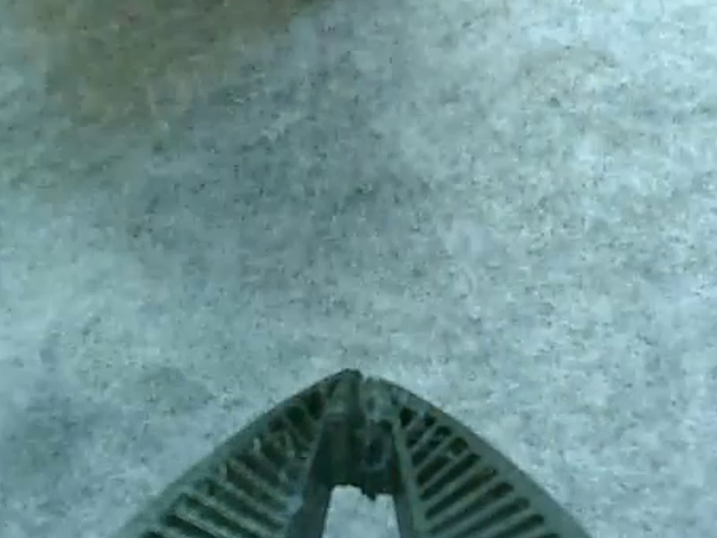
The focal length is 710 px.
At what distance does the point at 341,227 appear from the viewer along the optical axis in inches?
7.01

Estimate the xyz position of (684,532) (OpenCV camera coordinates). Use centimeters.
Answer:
(6.7, 5.4, 14.5)

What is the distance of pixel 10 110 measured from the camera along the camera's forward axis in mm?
203

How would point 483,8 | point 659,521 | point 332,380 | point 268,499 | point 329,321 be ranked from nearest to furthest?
point 268,499 < point 332,380 < point 659,521 < point 329,321 < point 483,8

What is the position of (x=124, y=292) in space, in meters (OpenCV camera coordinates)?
(-0.057, 0.006, 0.179)

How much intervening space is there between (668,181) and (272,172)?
10.0 centimetres

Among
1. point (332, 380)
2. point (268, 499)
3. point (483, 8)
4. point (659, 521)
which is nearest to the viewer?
point (268, 499)

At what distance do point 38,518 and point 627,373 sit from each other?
0.437 ft

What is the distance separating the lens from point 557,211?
172 millimetres

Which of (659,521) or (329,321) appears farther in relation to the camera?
(329,321)

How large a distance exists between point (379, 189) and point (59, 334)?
84mm

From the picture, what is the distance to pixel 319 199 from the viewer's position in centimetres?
18.2

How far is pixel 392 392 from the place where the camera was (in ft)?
0.393

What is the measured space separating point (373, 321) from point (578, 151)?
0.068 metres

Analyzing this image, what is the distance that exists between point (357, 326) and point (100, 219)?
0.072 meters

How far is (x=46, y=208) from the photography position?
0.625 feet

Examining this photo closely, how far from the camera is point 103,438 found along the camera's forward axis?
0.548 ft

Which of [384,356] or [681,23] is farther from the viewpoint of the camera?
[681,23]

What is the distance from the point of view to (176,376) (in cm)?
17.0

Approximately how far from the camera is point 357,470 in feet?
0.381

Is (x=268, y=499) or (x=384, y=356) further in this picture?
(x=384, y=356)

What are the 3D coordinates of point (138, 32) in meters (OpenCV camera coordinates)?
(-0.062, -0.067, 0.208)
